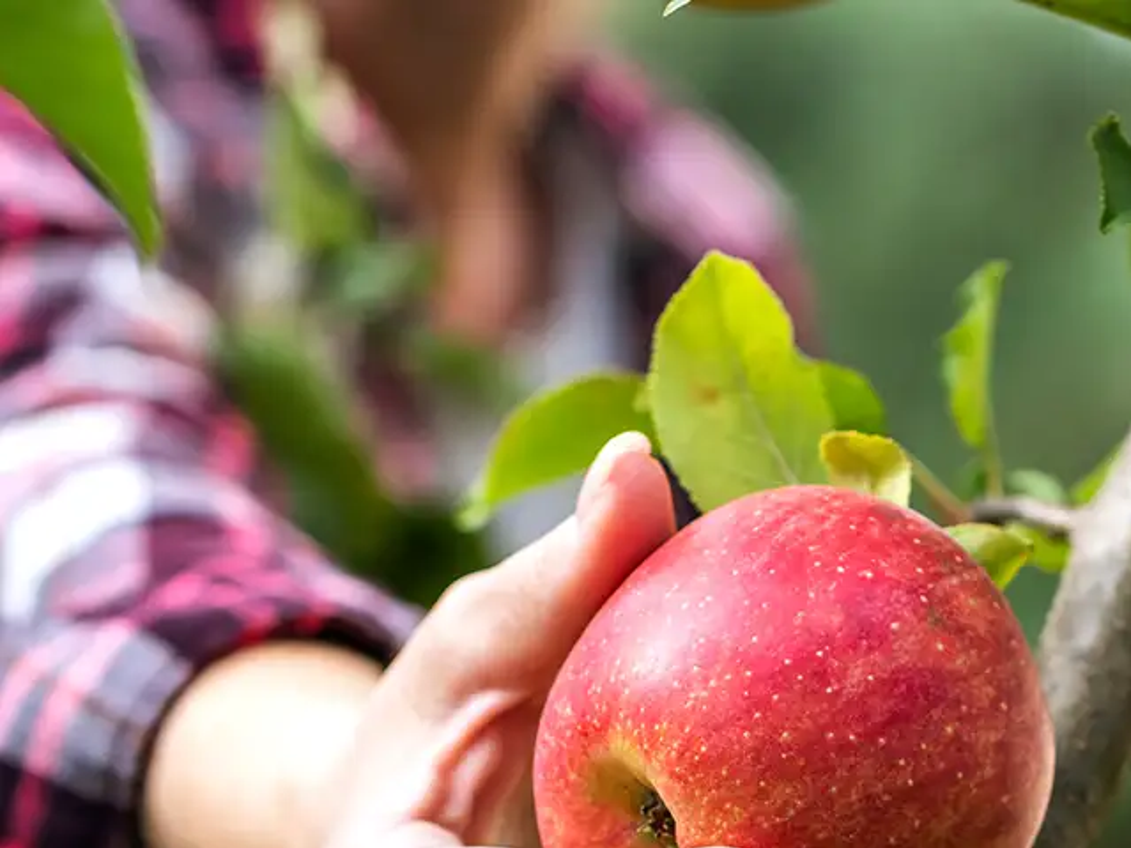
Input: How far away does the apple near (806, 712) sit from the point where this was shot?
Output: Approximately 40.4 centimeters.
